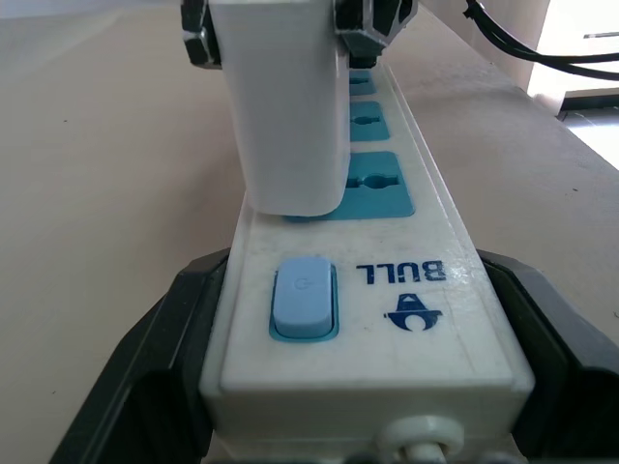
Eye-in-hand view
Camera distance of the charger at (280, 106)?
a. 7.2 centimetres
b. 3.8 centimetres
a
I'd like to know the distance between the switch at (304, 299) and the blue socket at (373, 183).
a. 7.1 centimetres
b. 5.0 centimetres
b
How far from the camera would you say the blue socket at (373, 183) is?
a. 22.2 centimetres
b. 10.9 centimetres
b
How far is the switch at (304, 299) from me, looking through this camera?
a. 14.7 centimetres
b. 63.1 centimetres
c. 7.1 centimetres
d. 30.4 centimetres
c
